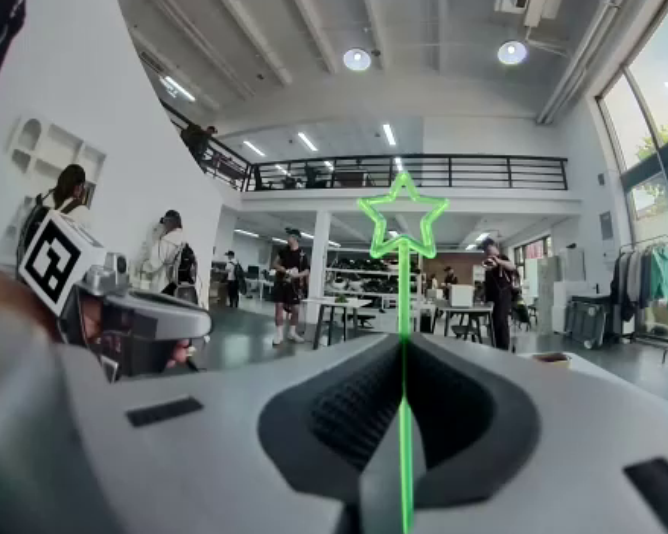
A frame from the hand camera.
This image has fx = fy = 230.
How far does the camera sit from point (589, 175)? Roughly is fine.
2.4m.
Let me know the depth of point (323, 280). Roughly is fine.
Approximately 5.2m.
Along the viewing direction, how far away is point (499, 101)? Roughly is fine.
About 3.7m.
Compute the depth of point (516, 134) in camera coordinates. Roughly is fine.
Maybe 3.7m.
